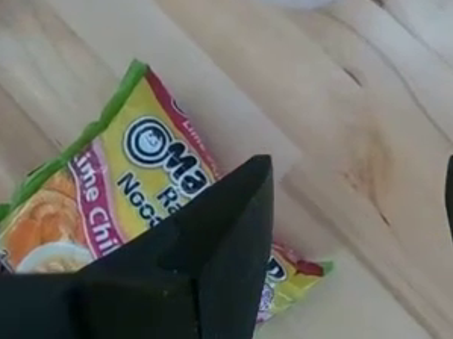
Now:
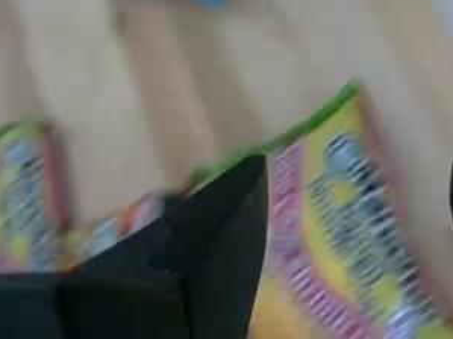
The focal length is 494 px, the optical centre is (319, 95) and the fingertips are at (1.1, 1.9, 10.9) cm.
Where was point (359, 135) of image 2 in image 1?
[159, 116]
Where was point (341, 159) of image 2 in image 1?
[145, 146]
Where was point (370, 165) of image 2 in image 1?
[178, 144]
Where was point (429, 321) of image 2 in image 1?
[279, 277]
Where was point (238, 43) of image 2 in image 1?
[0, 54]
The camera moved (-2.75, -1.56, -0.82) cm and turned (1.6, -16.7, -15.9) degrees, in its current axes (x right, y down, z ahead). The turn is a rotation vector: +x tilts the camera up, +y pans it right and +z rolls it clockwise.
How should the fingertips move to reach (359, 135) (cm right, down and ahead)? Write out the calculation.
Match in image 1: (159, 116)
Lens distortion: small
With the camera's turn undone = (159, 116) rotated by (-1.6, 16.7, 15.9) degrees = (305, 105)
Shift in x = 305 − 359 = -54 px
Pixels from centre = 305 − 319 = -14 px
Depth = (focal length × move right − pixels from centre × move ahead) ÷ shift = (494 × (-2.75) − (-14) × (-0.82)) ÷ (-54) = (-1358.5 − 11.48) ÷ (-54) = -1369.98 ÷ (-54) = 25.4 cm
Right of the camera = (x − centre x) × depth ÷ focal length = (359 − 319) × 25.4 ÷ 494 = 2.1 cm
Down from the camera = (y − centre y) × depth ÷ focal length = (135 − 95) × 25.4 ÷ 494 = 2.1 cm
Offset = (right, down, depth) − fingertips = (2.1, 2.1, 25.4) − (1.1, 1.9, 10.9) = (1.0, 0.2, 14.5) cm
Between the fingers? no
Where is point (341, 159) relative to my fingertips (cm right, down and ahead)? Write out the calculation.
Match in image 1: (145, 146)
Lens distortion: small
With the camera's turn undone = (145, 146) rotated by (-1.6, 16.7, 15.9) degrees = (285, 129)
Shift in x = 285 − 341 = -56 px
Pixels from centre = 285 − 319 = -34 px
Depth = (focal length × move right − pixels from centre × move ahead) ÷ shift = (494 × (-2.75) − (-34) × (-0.82)) ÷ (-56) = (-1358.5 − 27.88) ÷ (-56) = -1386.38 ÷ (-56) = 24.8 cm
Right of the camera = (x − centre x) × depth ÷ focal length = (341 − 319) × 24.8 ÷ 494 = 1.1 cm
Down from the camera = (y − centre y) × depth ÷ focal length = (159 − 95) × 24.8 ÷ 494 = 3.2 cm
Offset = (right, down, depth) − fingertips = (1.1, 3.2, 24.8) − (1.1, 1.9, 10.9) = (0.0, 1.3, 13.9) cm
Between the fingers? no
